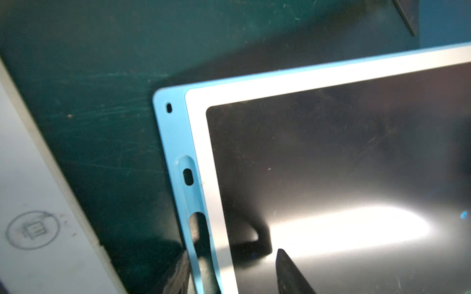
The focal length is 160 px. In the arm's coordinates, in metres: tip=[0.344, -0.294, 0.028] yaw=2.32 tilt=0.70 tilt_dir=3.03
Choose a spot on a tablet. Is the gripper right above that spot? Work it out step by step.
Tablet: at (319, 159)
Spot straight below the gripper: (232, 252)
Gap right in the image ~ 0.041 m
Gap up in the image ~ 0.050 m
Image right, in the arm's axes = (cos(yaw), sin(yaw)) = (cos(2.32), sin(2.32)) = (-0.681, 0.732)
Image up, in the arm's axes = (-sin(yaw), cos(yaw)) = (-0.732, -0.681)
Move = gap right * image right + gap up * image up = 0.041 * (-0.681, 0.732) + 0.050 * (-0.732, -0.681) = (-0.065, -0.004) m
New position = tip + move = (0.344, -0.294) + (-0.065, -0.004) = (0.279, -0.298) m
Distance to move = sqrt((-0.065)**2 + (-0.004)**2) = 0.065 m
Lined up (within 0.02 m)? 0.065 >= 0.02, so no
